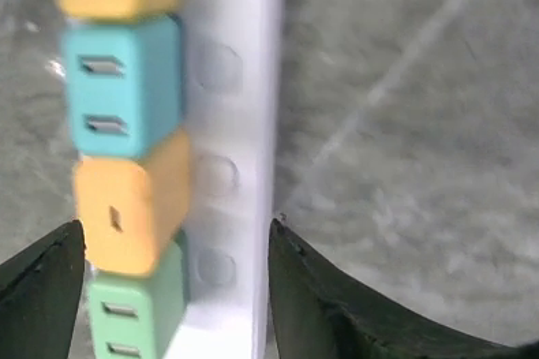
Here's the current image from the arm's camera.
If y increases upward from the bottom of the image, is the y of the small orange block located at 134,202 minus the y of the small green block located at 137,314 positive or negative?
positive
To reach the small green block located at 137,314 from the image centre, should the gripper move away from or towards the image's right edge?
away from
